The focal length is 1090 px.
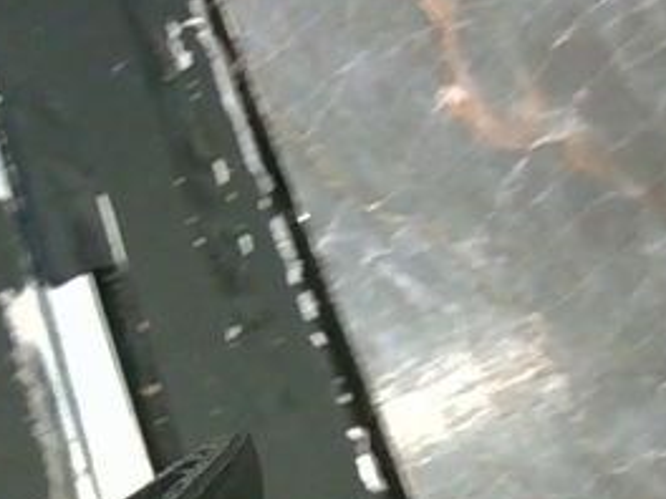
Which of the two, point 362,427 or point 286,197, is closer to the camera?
point 362,427

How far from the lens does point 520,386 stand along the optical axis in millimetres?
226

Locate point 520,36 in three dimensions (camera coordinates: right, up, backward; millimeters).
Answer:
(44, 49, -255)

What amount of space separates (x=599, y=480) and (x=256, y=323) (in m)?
0.085

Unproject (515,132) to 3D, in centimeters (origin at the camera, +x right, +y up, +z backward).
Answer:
(4.2, 2.6, -24.7)

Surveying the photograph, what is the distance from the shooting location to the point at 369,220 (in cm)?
25.1

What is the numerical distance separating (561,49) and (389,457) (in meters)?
0.101

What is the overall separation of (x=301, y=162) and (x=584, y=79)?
0.068m

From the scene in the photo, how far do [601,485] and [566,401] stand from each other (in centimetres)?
1.9

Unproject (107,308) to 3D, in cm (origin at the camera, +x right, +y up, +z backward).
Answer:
(-5.1, -1.4, -26.6)

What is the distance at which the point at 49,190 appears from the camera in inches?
11.07

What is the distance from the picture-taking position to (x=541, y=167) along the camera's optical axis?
0.242 m

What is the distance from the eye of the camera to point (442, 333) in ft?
0.775

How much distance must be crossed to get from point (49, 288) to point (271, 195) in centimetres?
5.7

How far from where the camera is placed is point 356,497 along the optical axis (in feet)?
0.755

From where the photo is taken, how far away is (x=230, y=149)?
0.885 feet

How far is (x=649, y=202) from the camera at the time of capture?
0.757ft

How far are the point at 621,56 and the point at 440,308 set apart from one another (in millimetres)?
71

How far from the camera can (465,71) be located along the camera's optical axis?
25.6cm
